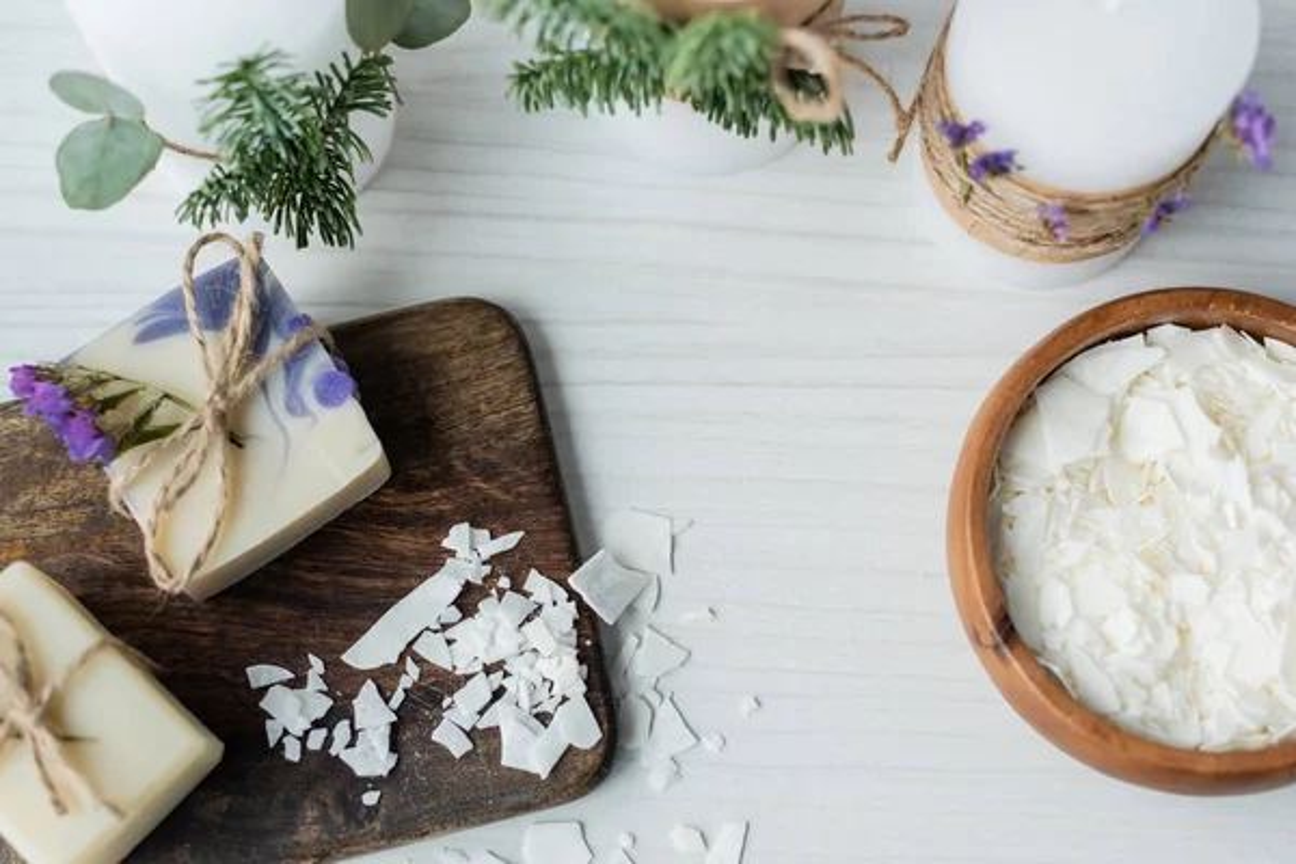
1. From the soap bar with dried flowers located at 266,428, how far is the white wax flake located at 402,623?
Approximately 6.4 cm
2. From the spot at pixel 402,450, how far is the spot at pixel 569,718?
Approximately 8.8 cm
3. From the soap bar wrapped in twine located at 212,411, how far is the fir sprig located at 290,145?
Approximately 7.2 cm
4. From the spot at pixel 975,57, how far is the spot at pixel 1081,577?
Approximately 13.8 cm
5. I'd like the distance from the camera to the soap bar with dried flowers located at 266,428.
Approximately 57.7 cm
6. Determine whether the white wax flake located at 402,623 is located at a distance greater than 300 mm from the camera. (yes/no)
Yes
